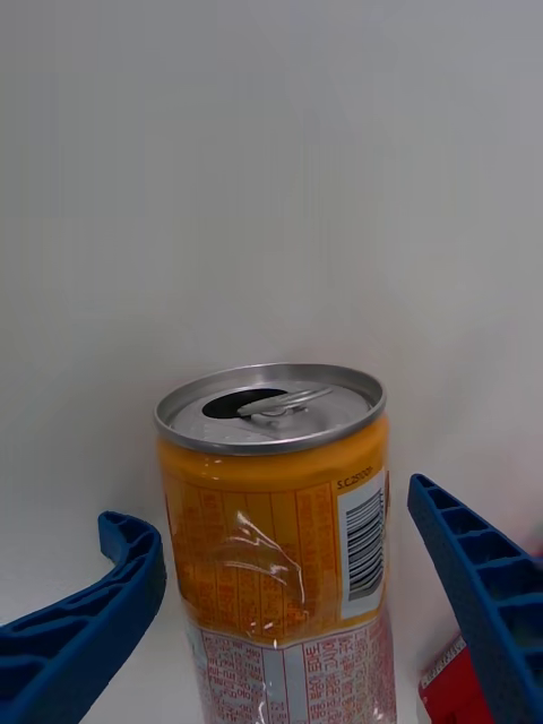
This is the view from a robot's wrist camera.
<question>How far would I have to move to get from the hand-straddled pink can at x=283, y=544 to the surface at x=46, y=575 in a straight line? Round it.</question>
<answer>approx 0.09 metres</answer>
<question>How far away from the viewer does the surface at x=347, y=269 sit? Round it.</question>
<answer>The surface at x=347, y=269 sits about 0.13 metres away.</answer>
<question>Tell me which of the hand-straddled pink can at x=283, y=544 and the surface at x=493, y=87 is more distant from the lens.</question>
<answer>The surface at x=493, y=87 is deeper.</answer>
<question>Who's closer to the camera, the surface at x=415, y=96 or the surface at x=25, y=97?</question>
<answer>The surface at x=25, y=97 is nearer.</answer>
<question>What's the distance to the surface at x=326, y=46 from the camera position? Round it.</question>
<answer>0.11 metres from the camera.</answer>
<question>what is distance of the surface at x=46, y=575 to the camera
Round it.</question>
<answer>It's about 0.13 metres away.</answer>
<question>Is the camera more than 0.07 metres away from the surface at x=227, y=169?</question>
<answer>Yes.</answer>
